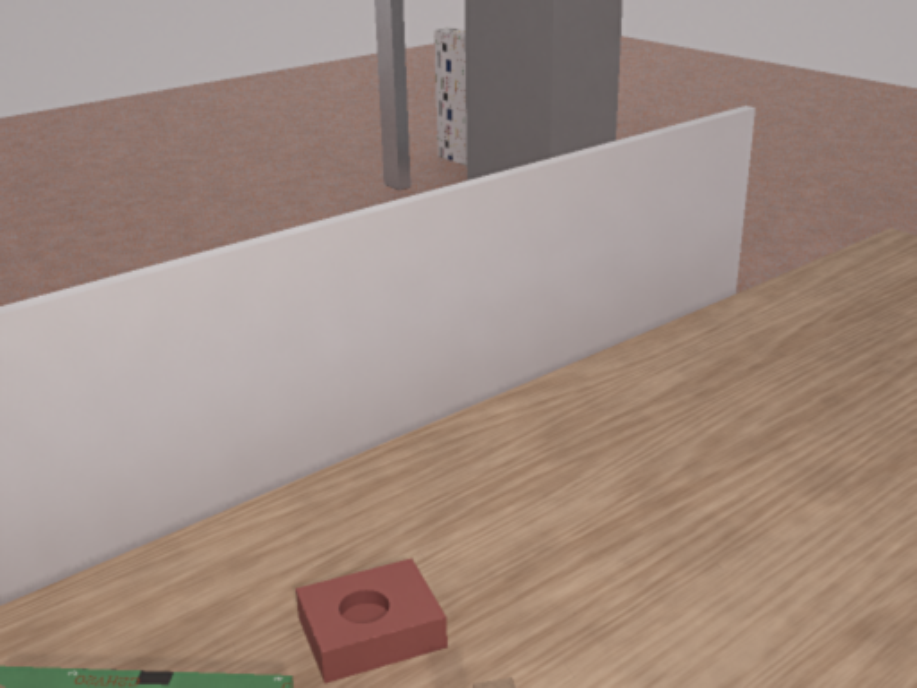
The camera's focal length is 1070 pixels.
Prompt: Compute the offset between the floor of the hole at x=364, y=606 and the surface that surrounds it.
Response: 1.4 cm

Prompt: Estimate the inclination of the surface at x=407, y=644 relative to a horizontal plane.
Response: 90 deg

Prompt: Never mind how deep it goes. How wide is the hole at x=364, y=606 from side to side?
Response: 4.0 cm

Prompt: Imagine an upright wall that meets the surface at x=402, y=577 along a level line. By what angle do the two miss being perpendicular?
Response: 0 deg

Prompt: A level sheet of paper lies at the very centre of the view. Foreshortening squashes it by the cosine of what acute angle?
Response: 64 deg

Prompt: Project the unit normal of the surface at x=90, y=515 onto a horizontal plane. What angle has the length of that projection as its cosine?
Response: 0 deg

